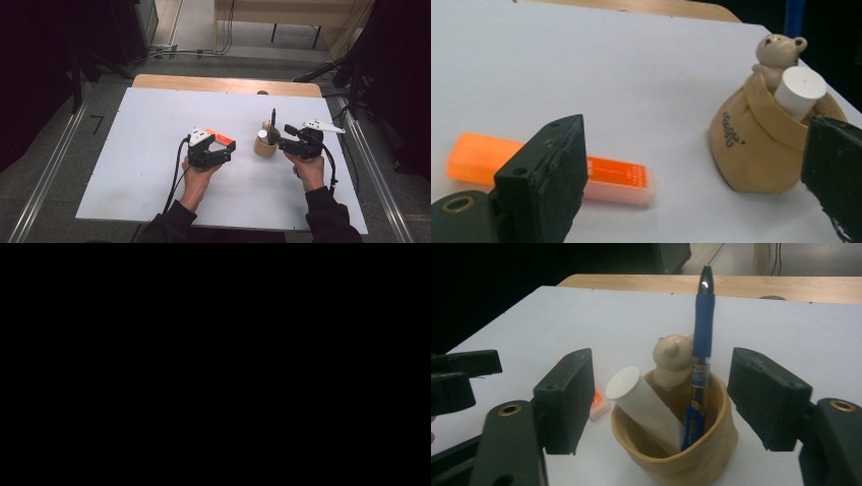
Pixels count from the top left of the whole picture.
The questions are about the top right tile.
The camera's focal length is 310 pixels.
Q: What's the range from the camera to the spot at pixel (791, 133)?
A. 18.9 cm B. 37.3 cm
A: A
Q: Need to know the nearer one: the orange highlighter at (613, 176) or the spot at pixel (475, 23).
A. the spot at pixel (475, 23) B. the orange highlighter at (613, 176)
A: B
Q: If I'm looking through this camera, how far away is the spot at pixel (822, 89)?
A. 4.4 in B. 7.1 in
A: B
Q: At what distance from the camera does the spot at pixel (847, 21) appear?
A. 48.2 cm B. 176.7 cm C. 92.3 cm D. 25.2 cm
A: C
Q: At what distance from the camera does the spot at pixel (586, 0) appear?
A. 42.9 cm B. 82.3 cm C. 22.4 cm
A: A
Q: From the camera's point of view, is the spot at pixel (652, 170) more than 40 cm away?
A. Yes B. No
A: B
